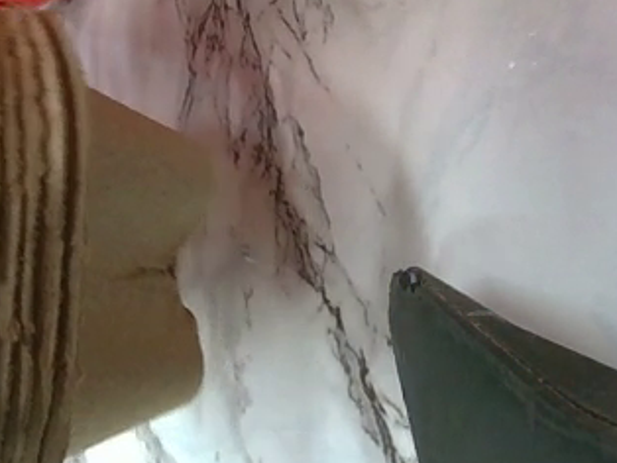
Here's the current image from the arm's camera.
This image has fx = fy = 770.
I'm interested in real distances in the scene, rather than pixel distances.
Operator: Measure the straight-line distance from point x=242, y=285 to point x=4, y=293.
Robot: 4.0 inches
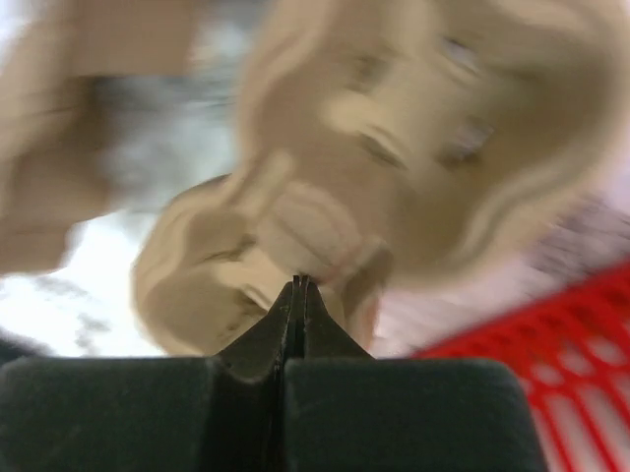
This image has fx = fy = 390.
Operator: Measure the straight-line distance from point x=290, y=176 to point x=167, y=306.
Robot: 3.6 inches
